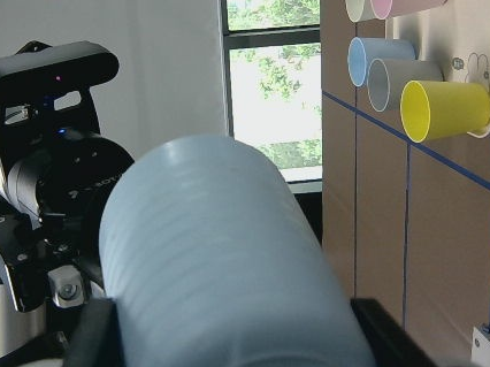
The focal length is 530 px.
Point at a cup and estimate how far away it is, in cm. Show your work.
Pixel: (437, 108)
Opposite edges: (446, 82), (446, 136)
Span in pixels = 136 − 82 = 54 px
Actual span ≈ 6.5 cm
Depth = focal length × actual span / span in pixels = 530 × 6.5 / 54 = 63.8 cm
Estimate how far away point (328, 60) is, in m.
1.27
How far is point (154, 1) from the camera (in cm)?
168.6
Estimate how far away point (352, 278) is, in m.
1.25
